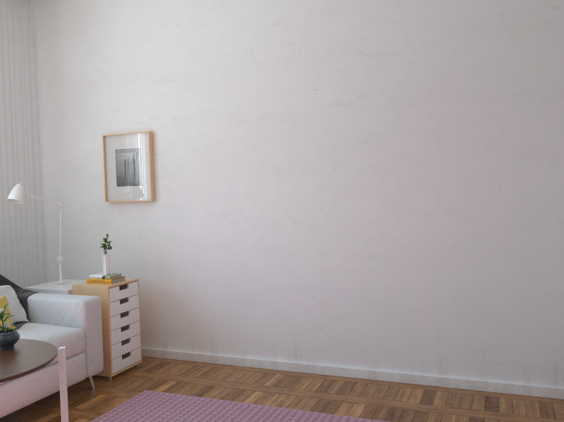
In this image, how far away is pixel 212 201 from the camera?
407 centimetres

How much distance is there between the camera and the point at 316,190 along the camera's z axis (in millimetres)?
3773

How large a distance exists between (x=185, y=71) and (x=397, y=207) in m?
1.82

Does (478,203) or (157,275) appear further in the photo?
(157,275)

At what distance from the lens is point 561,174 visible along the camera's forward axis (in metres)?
3.24

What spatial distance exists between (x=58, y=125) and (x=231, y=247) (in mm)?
1829

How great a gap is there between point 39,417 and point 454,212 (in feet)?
8.88

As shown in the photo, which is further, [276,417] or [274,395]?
[274,395]

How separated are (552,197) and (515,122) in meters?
0.48

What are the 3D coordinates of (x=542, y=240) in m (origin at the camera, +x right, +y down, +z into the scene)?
(1.50, 0.17, 3.30)

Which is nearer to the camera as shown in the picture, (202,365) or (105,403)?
(105,403)

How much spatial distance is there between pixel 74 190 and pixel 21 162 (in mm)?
452

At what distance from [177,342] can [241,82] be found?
78.0 inches

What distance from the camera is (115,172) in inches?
170

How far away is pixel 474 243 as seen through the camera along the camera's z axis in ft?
11.2

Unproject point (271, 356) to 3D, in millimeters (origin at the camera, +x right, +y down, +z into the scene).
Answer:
(-76, 1025, 3950)

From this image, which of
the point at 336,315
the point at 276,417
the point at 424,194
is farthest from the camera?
the point at 336,315

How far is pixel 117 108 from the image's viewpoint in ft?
14.2

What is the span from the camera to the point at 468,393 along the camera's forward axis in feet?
11.2

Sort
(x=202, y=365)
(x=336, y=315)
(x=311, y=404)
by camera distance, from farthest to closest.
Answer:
1. (x=202, y=365)
2. (x=336, y=315)
3. (x=311, y=404)

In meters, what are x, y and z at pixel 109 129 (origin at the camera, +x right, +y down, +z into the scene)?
(-1.35, -0.64, 4.37)

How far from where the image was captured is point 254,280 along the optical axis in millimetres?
3969

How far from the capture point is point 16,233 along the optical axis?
4.29m
